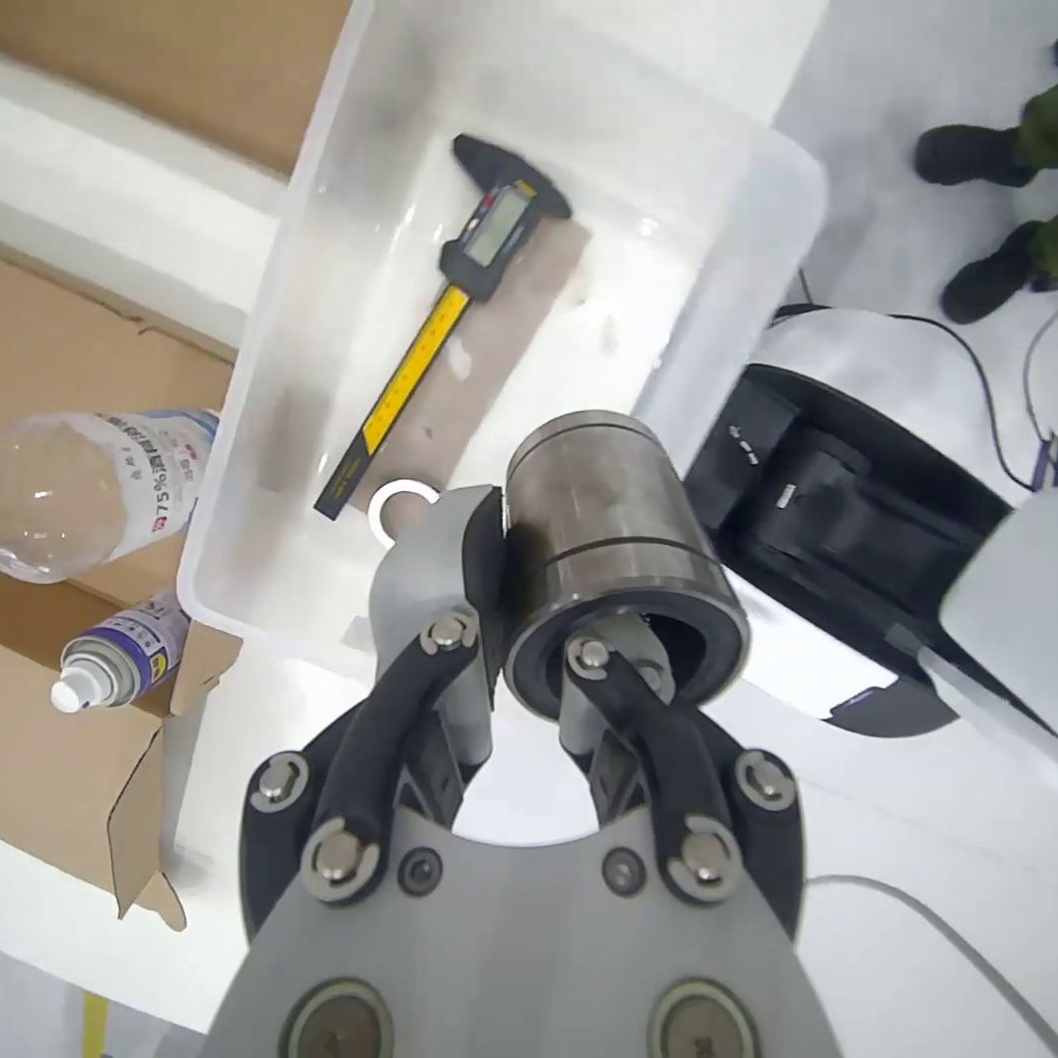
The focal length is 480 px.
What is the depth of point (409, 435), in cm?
30.1
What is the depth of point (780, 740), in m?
1.187
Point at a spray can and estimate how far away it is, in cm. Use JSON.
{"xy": [120, 659], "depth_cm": 24.1}
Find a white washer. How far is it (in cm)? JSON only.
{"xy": [397, 500], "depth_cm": 31.1}
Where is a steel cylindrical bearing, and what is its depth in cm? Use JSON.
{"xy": [615, 540], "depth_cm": 11.2}
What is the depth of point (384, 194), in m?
0.255
